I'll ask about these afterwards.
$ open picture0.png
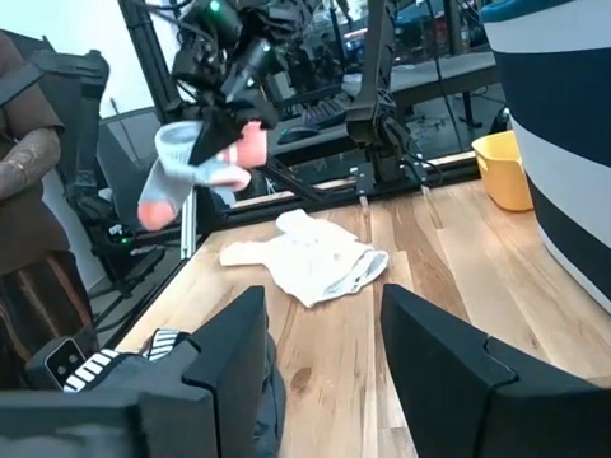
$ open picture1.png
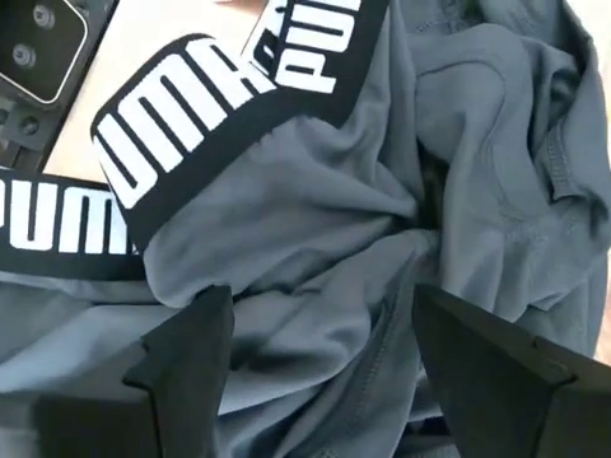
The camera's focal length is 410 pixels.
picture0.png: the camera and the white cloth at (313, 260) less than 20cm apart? No
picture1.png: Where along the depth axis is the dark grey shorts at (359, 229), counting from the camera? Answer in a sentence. Measured from the camera, the dark grey shorts at (359, 229) is 13.1cm away.
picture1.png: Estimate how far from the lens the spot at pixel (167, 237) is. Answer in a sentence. The range from the camera to the spot at pixel (167, 237) is 11.7cm.
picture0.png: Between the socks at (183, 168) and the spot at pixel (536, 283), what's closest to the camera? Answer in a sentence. Between the spot at pixel (536, 283) and the socks at (183, 168), the nearer to the camera turns out to be the spot at pixel (536, 283).
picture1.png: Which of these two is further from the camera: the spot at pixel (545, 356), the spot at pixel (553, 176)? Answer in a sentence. From the camera's viewpoint, the farther of the spot at pixel (545, 356) and the spot at pixel (553, 176) is the spot at pixel (553, 176).
